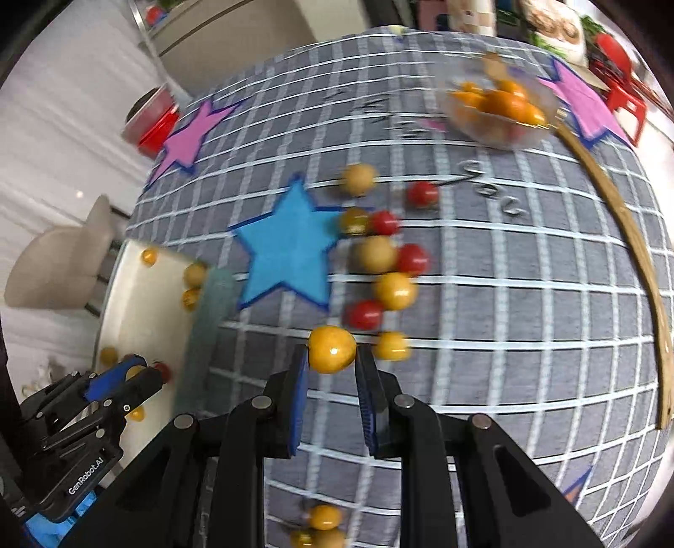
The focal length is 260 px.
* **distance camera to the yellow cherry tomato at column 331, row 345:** 11.3 cm.
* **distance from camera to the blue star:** 21.2 cm.
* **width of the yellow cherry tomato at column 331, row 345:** 2.1 cm.
